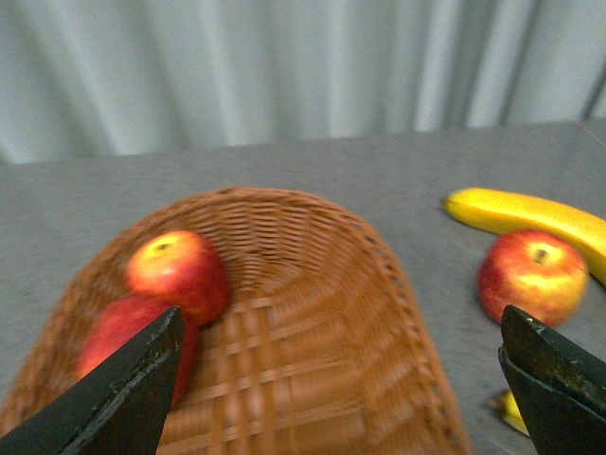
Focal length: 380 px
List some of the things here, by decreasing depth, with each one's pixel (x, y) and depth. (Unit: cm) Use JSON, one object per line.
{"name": "light gray curtain", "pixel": [79, 78], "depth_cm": 46.7}
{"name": "yellow banana", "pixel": [487, 209], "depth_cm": 35.7}
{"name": "brown wicker basket", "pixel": [323, 344], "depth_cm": 27.9}
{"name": "red apple", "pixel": [184, 268], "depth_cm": 25.9}
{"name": "red apple", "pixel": [539, 273], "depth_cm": 25.7}
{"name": "red apple", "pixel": [121, 319], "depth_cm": 22.6}

